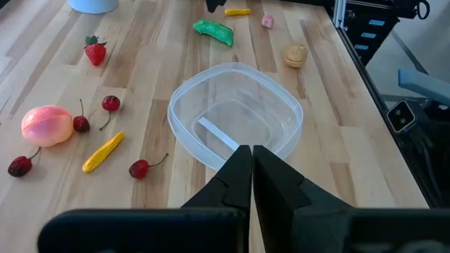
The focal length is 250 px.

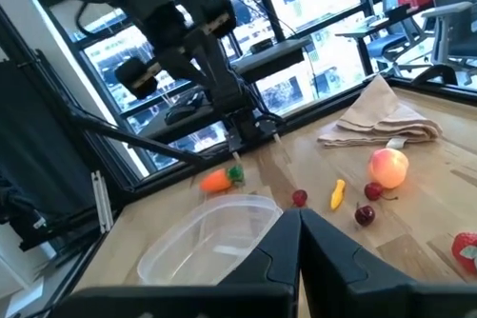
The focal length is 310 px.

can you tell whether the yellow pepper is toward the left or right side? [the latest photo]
Right.

